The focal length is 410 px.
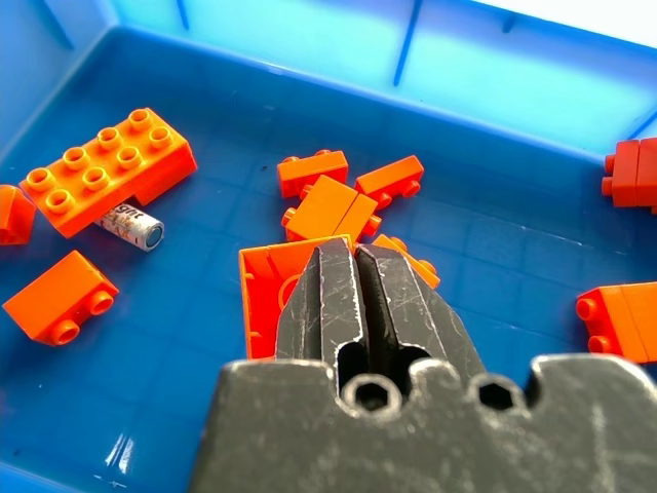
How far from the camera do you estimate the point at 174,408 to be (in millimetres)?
147

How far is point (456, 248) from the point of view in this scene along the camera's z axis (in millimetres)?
184

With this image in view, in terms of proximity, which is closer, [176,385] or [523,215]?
[176,385]

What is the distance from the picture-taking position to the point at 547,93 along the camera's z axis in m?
0.191

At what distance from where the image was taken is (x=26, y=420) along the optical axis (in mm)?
142

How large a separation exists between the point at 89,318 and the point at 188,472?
2.77 inches

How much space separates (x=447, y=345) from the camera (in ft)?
0.213

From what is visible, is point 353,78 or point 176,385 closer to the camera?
point 176,385

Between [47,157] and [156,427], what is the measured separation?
134 millimetres

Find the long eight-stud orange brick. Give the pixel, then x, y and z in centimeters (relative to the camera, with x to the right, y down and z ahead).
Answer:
[108, 167], at (-8.8, -3.1, 16.4)

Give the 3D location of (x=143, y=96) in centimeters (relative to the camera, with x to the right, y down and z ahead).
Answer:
(-9.3, -7.7, 20.8)

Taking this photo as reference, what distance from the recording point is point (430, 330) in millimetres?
68

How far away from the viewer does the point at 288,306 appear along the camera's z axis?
76mm

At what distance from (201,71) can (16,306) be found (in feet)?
0.466

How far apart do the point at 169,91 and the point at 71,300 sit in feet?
0.389

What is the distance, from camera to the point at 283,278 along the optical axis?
0.120 m

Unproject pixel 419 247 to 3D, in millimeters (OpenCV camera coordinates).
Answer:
(43, 1, 182)

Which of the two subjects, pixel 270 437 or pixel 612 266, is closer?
pixel 270 437
